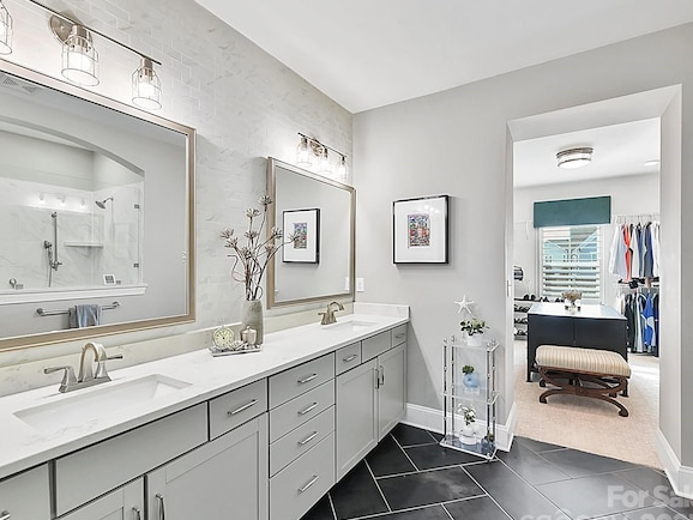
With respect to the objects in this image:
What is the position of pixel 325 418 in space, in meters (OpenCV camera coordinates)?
(-0.12, 0.88, 2.01)

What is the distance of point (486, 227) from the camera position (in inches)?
110

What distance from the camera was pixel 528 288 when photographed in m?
6.78

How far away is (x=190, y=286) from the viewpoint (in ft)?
6.42

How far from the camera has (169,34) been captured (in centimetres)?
191

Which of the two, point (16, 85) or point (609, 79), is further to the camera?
point (609, 79)

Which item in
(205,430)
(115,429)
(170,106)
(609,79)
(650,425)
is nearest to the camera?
(115,429)

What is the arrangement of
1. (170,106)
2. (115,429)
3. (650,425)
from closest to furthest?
(115,429), (170,106), (650,425)

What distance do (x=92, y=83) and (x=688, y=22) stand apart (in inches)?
124

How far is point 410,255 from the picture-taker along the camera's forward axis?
3072 mm

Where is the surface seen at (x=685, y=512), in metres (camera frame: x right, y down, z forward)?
(1.84, 1.37, 1.96)

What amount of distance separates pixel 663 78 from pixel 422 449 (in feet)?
9.31

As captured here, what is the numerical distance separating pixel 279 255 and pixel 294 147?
82cm

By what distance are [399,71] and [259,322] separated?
2.04m

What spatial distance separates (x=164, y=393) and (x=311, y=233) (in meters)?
1.60

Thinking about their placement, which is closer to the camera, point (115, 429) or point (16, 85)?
point (115, 429)

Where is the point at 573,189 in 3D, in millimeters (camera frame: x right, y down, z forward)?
(3867, -1187, 6290)

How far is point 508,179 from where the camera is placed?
2.89 metres

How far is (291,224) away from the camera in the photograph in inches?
105

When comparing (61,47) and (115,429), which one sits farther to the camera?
(61,47)

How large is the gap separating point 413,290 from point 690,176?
187 cm

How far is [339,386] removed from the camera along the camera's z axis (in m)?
2.15

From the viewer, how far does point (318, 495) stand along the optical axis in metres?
1.93
